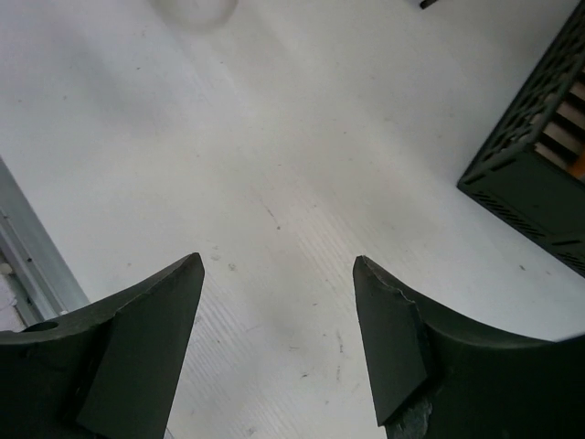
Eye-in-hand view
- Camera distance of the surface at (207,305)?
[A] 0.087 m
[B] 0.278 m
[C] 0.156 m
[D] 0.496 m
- B
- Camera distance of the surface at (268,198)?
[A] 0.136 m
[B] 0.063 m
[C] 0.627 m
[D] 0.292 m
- D
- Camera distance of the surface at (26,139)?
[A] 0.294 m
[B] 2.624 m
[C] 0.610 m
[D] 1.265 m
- A
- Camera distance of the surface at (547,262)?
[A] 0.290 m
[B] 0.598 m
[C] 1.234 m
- A
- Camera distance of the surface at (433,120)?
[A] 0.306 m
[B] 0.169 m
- A
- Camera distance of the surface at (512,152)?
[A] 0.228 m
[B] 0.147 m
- A
